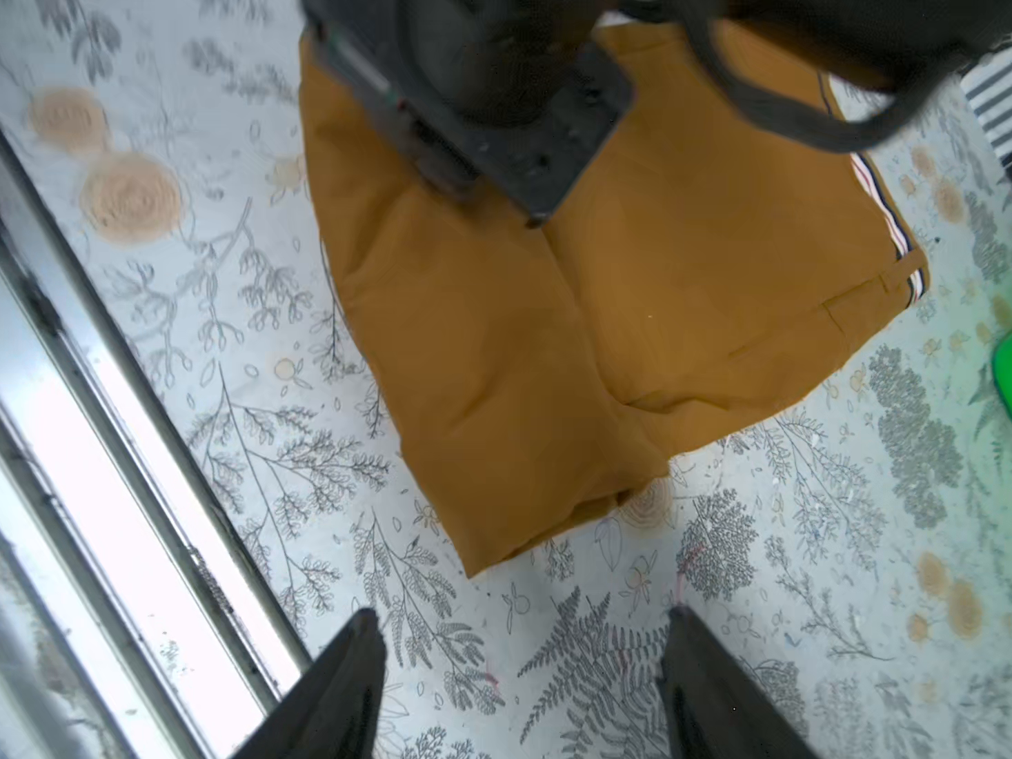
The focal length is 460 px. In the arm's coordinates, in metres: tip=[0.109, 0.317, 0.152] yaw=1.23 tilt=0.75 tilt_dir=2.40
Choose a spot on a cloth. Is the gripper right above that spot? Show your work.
Cloth: at (573, 348)
Where the gripper would land: (422, 540)
Gap right in the image ~ 0.056 m
Gap up in the image ~ 0.082 m
Image right, in the arm's axes = (cos(yaw), sin(yaw)) = (cos(1.23), sin(1.23)) = (0.334, 0.942)
Image up, in the arm's axes = (-sin(yaw), cos(yaw)) = (-0.942, 0.334)
Move = gap right * image right + gap up * image up = 0.056 * (0.334, 0.942) + 0.082 * (-0.942, 0.334) = (-0.059, 0.080) m
New position = tip + move = (0.109, 0.317) + (-0.059, 0.080) = (0.050, 0.397) m
Length of the move = sqrt((-0.059)**2 + 0.080**2) = 0.099 m
Lined up (within 0.02 m)? 0.099 >= 0.02, so no
